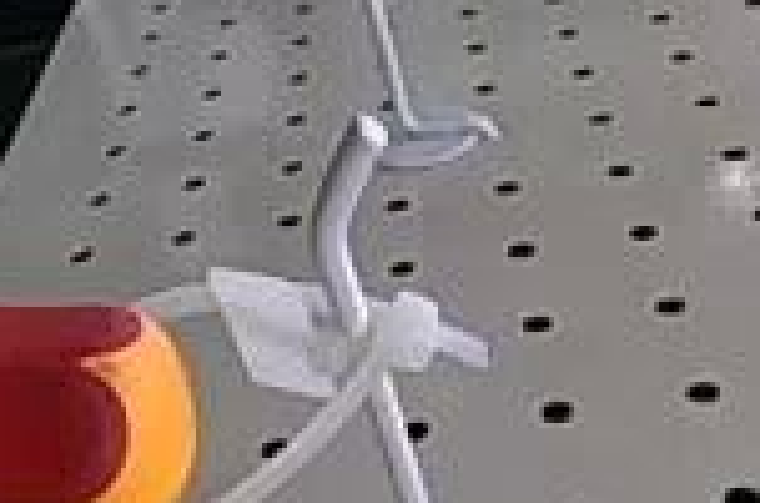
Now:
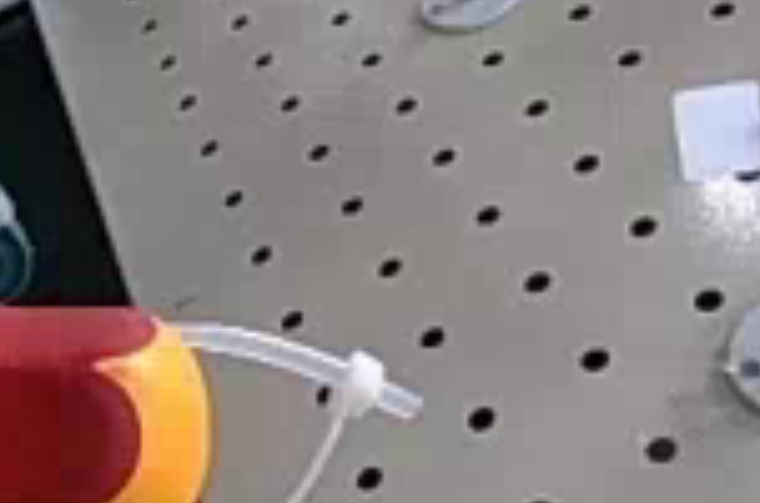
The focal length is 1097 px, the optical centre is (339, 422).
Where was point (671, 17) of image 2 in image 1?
[590, 223]
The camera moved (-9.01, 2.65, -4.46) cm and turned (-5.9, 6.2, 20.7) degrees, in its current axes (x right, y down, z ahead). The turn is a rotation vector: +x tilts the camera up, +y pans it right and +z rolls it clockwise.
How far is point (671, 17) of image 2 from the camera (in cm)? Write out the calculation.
Match in image 1: (590, 223)
Lens distortion: small
Corrected for the turn = (590, 223) rotated by (5.9, -6.2, -20.7) degrees = (368, 53)
Parallax in x = 368 − 671 = -303 px
Pixels from centre = 368 − 339 = 29 px
Depth = (focal length × move right − pixels from centre × move ahead) / parallax = (1097 × (-9.01) − 29 × (-4.46)) / (-303) = (-9883.97 − (-129.34)) / (-303) = -9754.63 / (-303) = 32.2 cm
